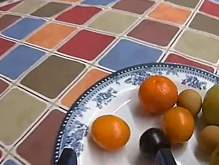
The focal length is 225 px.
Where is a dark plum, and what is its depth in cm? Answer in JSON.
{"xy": [152, 140], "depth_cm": 18.4}
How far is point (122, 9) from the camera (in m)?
0.40
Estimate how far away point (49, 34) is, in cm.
35.4
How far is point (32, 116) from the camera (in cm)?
24.1
